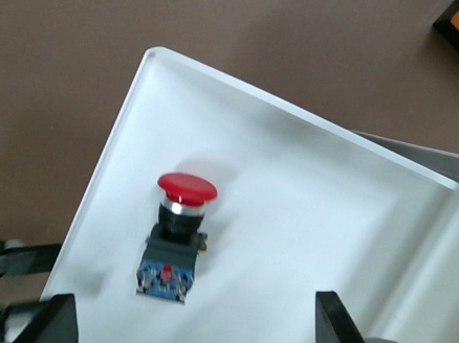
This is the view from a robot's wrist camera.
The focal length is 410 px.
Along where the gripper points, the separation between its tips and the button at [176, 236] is nine centimetres.
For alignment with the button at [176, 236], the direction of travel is left.
